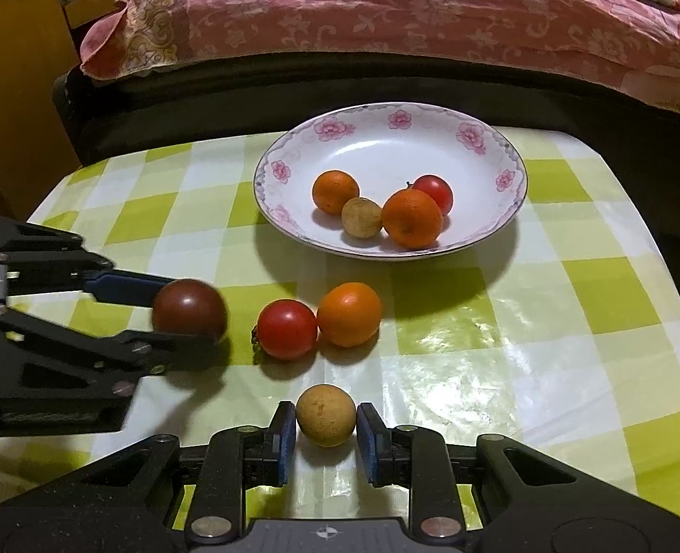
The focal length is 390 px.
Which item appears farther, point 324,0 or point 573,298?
point 324,0

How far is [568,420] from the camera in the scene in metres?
0.153

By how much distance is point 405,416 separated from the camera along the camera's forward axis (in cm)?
16.9

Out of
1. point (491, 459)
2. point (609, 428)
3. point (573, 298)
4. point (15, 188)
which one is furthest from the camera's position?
point (15, 188)

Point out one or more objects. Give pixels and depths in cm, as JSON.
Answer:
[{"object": "pink quilt", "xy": [406, 2], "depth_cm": 26.6}, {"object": "white flowered plate", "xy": [379, 124], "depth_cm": 30.8}, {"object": "small tan longan", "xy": [326, 416], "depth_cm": 12.9}, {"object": "orange tangerine", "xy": [349, 314], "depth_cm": 18.5}, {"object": "green-and-white checked cloth", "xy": [563, 314], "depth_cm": 19.3}, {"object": "red tomato", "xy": [433, 192], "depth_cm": 22.6}]

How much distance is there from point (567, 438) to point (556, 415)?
0.013 metres

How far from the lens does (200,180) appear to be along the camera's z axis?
0.316m

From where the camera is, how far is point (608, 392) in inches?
6.20

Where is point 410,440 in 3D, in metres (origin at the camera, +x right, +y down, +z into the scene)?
(0.019, 0.042, 0.094)

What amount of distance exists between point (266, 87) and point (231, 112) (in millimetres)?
43

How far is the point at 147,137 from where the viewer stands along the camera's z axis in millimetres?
364

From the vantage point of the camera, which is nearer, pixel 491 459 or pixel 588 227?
pixel 491 459

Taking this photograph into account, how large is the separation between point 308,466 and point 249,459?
80mm

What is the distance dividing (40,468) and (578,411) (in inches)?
11.45

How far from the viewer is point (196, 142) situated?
1.136 feet

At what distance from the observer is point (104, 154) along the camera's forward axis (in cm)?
37.6

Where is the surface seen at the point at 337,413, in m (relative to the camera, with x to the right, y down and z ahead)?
(-0.001, 0.048, 0.130)

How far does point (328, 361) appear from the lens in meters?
0.193
